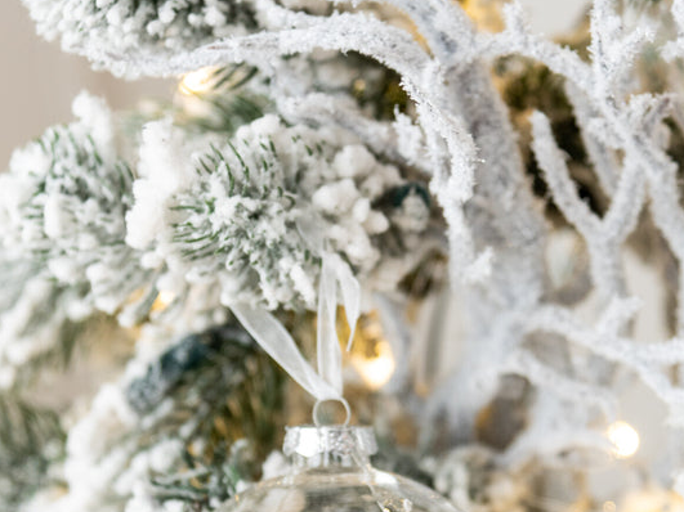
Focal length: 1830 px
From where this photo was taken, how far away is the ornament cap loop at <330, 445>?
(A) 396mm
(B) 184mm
A

